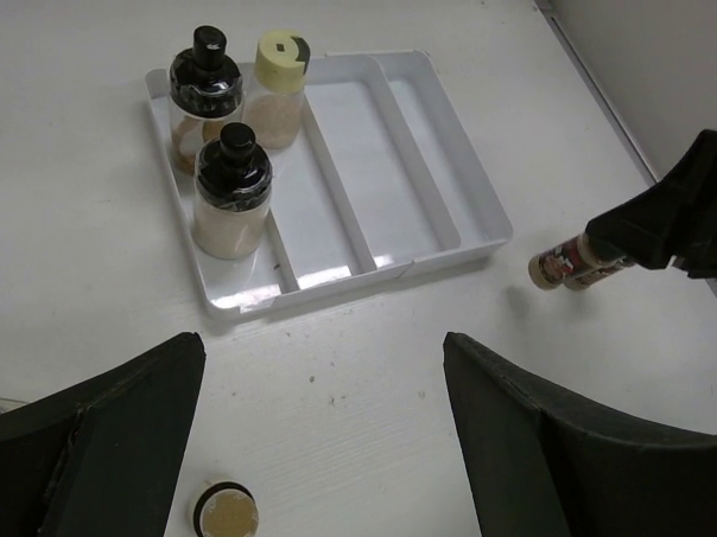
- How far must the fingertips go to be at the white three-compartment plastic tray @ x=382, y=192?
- 39.1 centimeters
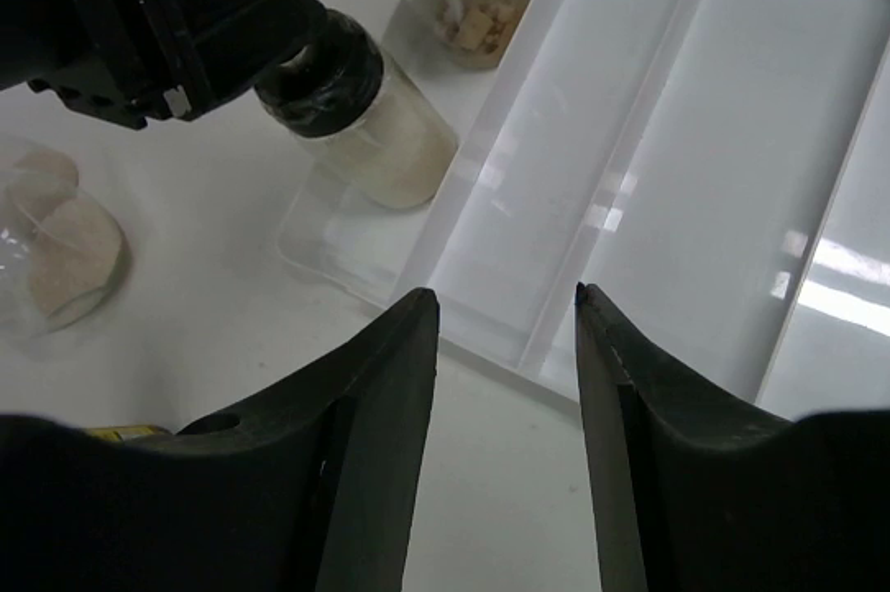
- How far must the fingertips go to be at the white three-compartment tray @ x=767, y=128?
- 23.1 centimeters
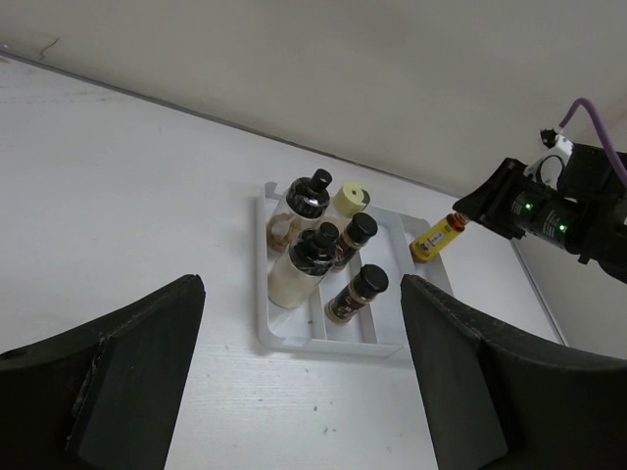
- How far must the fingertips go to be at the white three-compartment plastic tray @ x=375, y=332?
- 40.8 centimeters
